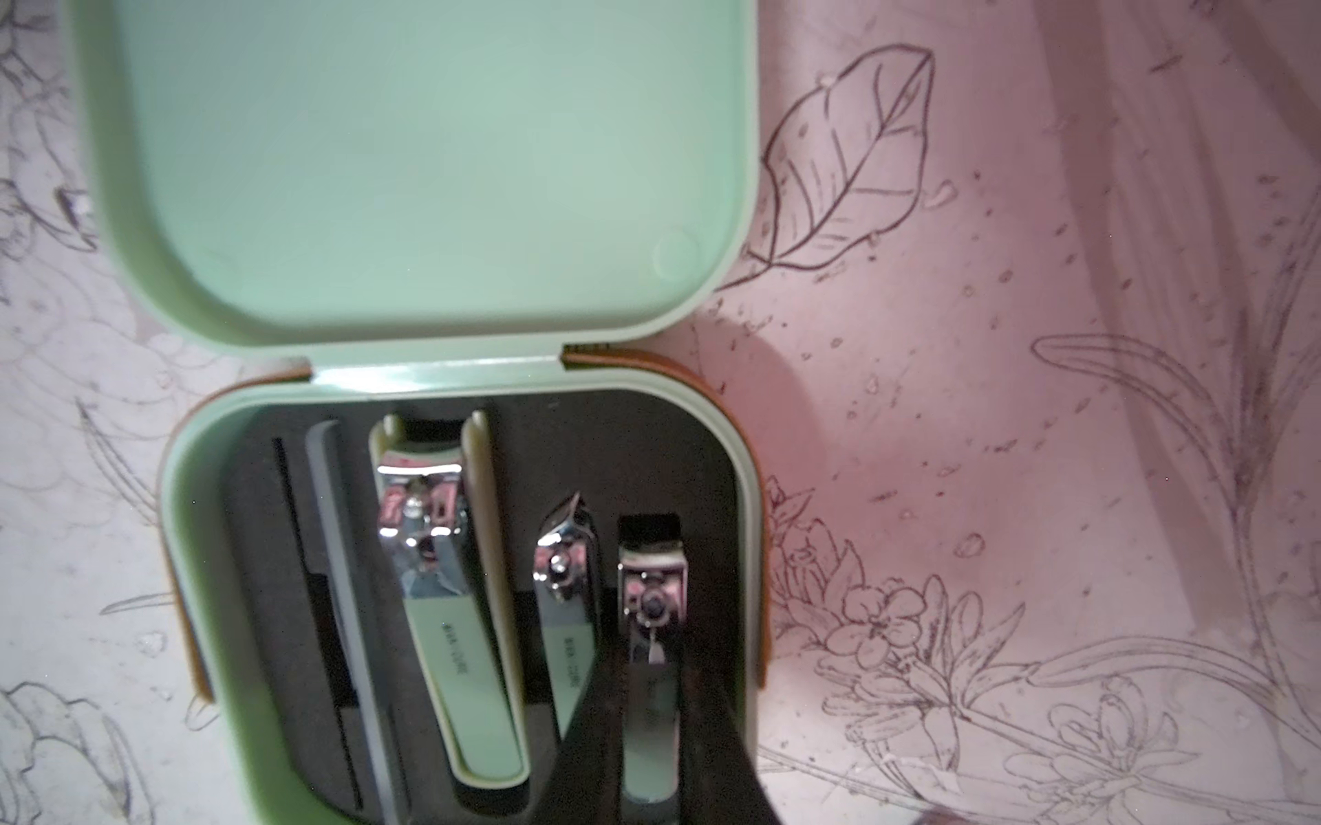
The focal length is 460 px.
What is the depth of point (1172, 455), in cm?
10.0
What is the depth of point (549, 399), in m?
0.082
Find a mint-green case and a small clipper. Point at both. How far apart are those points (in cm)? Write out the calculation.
Mint-green case: pixel (415, 193), depth ~ 8.3 cm
Small clipper: pixel (566, 545), depth ~ 8.7 cm
Offset in the image plane ~ 6.5 cm
Depth offset = 8.7 - 8.3 = 0.4 cm
Distance = sqrt(offset in the image plane**2 + depth offset**2) = sqrt(6.5**2 + 0.4**2) = 6.5 cm
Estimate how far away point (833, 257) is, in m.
0.091
